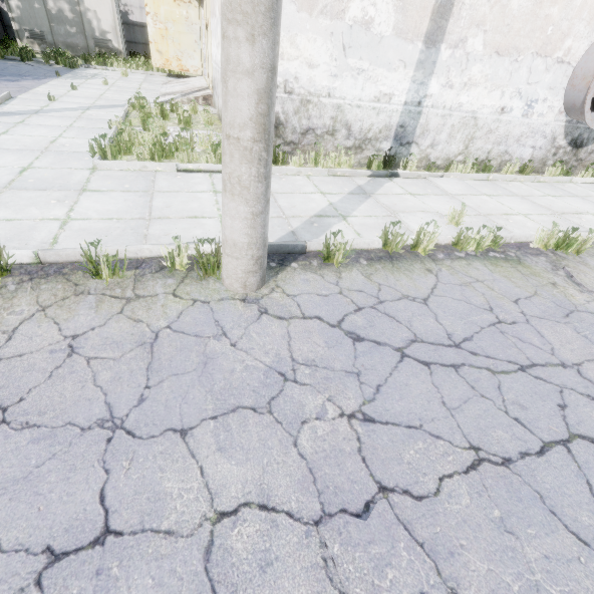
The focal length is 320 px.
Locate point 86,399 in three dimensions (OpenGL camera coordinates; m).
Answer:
(-1.51, -0.74, -2.28)

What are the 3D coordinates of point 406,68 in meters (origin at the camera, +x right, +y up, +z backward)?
(2.30, 4.79, -6.77)

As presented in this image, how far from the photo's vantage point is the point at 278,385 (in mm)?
2590

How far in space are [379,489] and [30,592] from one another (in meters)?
1.89

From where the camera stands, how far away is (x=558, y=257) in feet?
17.0

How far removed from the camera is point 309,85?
254 inches

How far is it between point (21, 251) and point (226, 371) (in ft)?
8.62

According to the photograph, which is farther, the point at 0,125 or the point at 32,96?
the point at 32,96

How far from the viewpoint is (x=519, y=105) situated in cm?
805

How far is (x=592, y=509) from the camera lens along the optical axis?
7.05 ft

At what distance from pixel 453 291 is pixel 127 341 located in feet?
12.0

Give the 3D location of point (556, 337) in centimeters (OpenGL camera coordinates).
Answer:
(283, -44, -355)

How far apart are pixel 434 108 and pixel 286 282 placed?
654cm

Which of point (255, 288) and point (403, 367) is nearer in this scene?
point (403, 367)

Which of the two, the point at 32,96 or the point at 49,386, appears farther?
the point at 32,96

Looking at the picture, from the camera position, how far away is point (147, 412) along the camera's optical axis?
7.45 ft

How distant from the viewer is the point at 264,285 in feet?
11.9

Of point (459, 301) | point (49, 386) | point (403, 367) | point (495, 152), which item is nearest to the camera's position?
point (49, 386)

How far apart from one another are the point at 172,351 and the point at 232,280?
1.00m

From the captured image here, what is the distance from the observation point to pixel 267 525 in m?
1.84

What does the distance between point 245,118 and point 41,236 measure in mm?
3091

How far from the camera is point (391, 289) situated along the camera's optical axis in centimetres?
388

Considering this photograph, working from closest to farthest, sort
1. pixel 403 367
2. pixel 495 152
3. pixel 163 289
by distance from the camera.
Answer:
pixel 403 367 → pixel 163 289 → pixel 495 152
